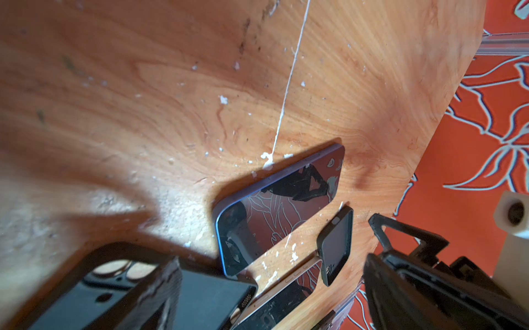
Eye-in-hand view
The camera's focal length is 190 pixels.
First claim: the dark phone @ <269, 315> is nearer the camera than the glossy black-screened phone @ <261, 213>. Second claim: the glossy black-screened phone @ <261, 213> is nearer the camera than the dark phone @ <269, 315>. Which is true, the second claim or the first claim? Return JSON.
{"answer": "the second claim"}
If the dark phone @ <269, 315> and the glossy black-screened phone @ <261, 213> were towed in a line straight toward the camera, would the glossy black-screened phone @ <261, 213> be in front? Return JSON.
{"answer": "yes"}
